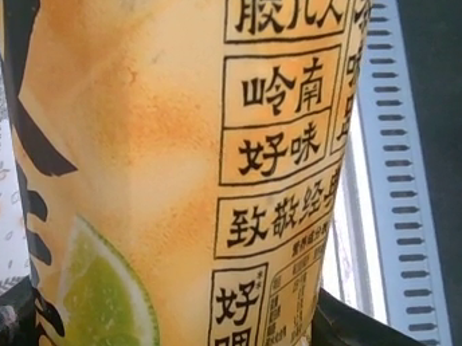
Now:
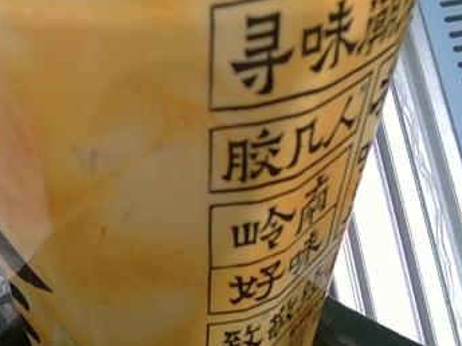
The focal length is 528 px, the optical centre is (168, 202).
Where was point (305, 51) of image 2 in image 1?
moved
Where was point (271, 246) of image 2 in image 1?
moved
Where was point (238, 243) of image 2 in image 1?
moved
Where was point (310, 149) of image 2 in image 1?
moved
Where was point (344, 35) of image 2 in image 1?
moved
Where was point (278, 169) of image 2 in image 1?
moved
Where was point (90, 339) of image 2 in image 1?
moved
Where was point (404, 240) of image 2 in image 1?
hidden
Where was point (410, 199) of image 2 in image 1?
hidden
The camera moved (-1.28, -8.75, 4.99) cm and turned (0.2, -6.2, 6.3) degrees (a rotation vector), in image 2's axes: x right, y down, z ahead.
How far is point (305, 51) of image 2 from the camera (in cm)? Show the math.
Same point in image 1: it moved, so can't triangulate
Estimated depth ≈ 4.7 cm
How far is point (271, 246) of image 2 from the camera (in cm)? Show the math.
Same point in image 1: it moved, so can't triangulate
Estimated depth ≈ 6.0 cm
